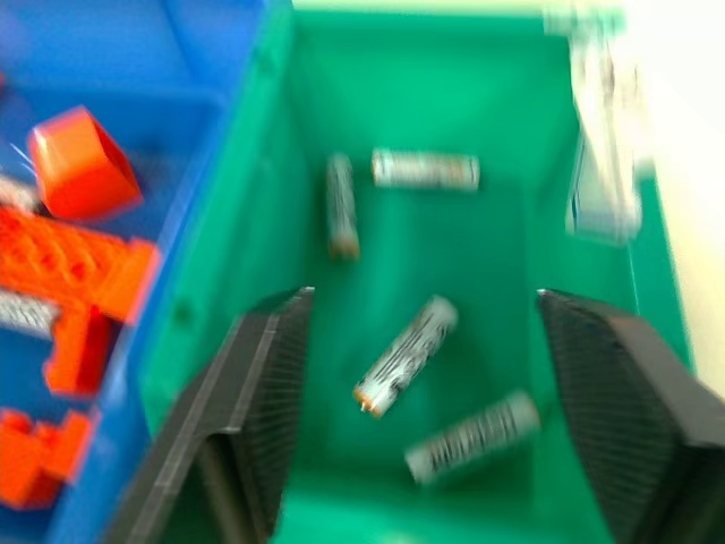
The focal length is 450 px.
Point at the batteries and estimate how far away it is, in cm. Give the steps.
Location: (406, 353)
Opposite edges: (361, 410), (451, 302)
Span in the image = √((451 - 361)² + (410 - 302)²) = 141 px
Actual span ≈ 6.4 cm
Distance = focal length · actual span / span in the image = 450 · 6.4 / 141 = 20.4 cm
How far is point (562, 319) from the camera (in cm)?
8.8
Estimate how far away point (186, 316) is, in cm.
12.2
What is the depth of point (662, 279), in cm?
11.9
